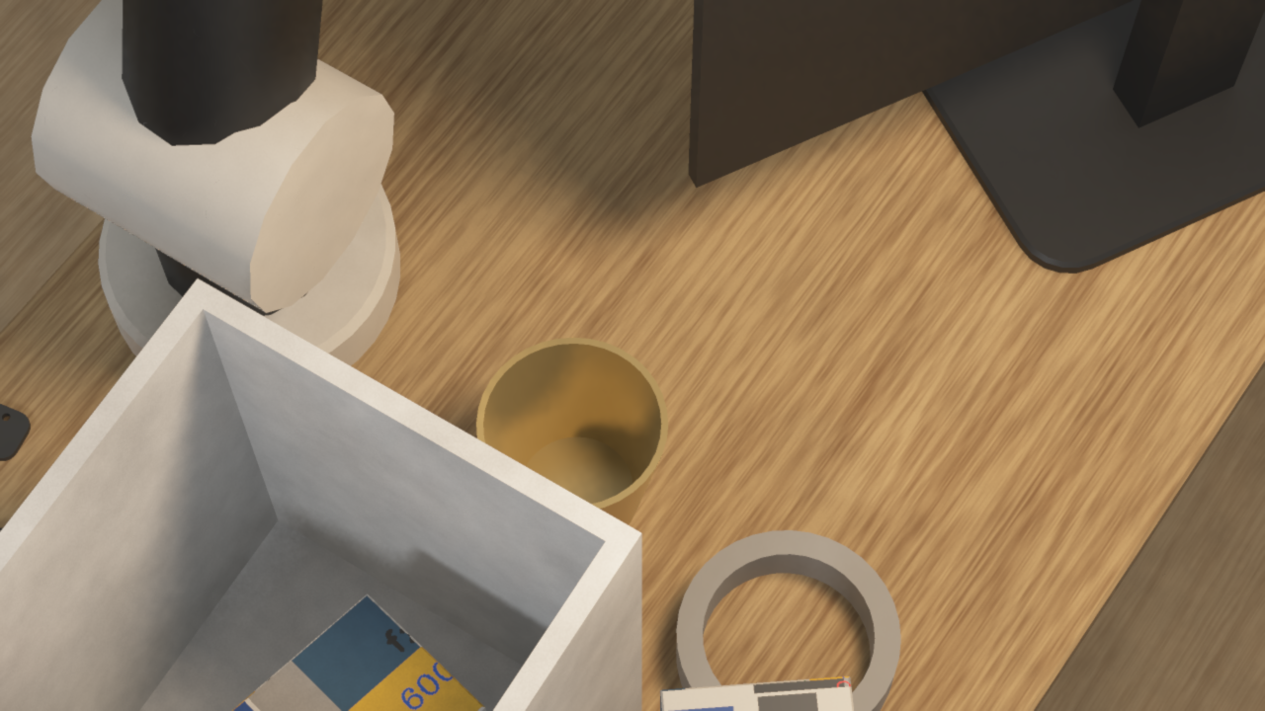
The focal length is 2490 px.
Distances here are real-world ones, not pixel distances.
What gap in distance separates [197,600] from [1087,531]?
405mm

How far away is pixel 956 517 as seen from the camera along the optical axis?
1.15m

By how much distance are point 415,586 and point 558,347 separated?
124 millimetres

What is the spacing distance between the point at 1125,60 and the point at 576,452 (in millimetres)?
329

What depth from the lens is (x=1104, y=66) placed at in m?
1.24

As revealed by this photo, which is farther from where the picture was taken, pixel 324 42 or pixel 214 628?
pixel 324 42

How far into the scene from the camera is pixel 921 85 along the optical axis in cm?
113.7

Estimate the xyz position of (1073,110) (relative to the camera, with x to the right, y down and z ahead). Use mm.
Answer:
(218, -121, 1230)

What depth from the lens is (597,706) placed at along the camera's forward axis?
1.00 meters

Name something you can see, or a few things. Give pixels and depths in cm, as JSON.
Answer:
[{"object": "cup", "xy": [579, 420], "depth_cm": 114.9}]

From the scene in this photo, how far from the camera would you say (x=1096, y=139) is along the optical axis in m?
1.22

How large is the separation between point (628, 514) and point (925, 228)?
0.22 m

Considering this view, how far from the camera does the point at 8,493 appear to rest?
1.15 meters

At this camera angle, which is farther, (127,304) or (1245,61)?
(1245,61)

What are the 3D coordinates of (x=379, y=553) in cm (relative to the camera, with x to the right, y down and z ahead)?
(-11.1, 8.7, 109.4)

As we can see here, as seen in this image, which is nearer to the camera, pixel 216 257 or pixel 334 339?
pixel 216 257

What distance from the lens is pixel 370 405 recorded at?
3.055 feet

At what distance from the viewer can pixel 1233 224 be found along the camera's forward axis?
1.21 m
